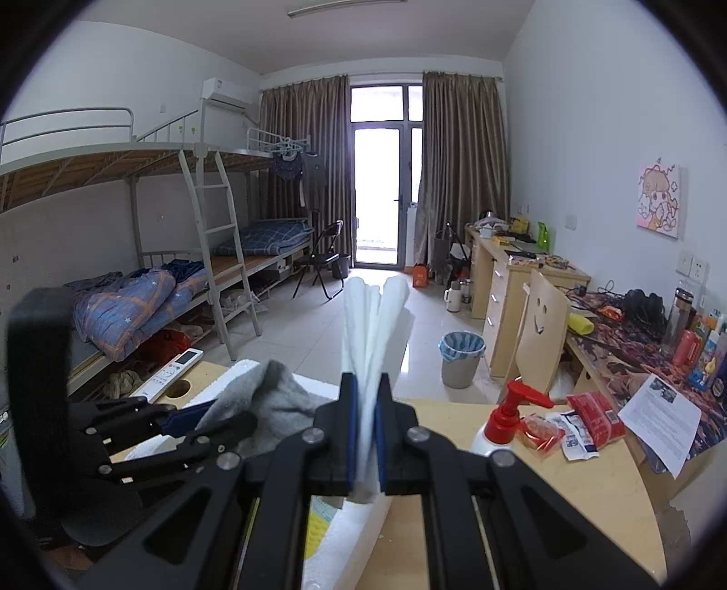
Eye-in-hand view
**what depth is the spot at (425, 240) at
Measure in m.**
3.35 m.

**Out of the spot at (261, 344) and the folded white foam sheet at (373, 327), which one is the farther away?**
The spot at (261, 344).

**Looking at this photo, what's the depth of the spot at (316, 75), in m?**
2.80 m.

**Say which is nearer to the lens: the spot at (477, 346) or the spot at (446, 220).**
The spot at (477, 346).

